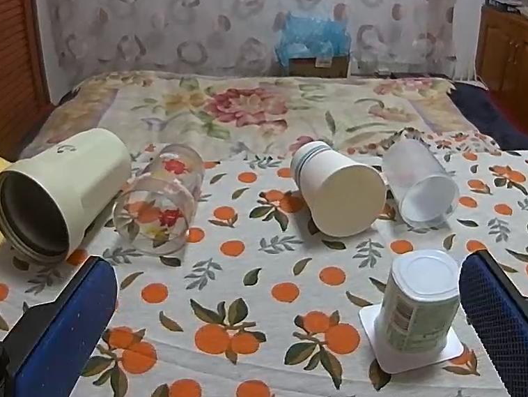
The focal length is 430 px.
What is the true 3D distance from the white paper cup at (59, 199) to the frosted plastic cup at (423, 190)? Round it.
12 inches.
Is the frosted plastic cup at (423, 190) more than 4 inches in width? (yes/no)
No.
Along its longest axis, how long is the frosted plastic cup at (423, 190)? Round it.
4 inches.
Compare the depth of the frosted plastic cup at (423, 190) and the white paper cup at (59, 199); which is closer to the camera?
The white paper cup.
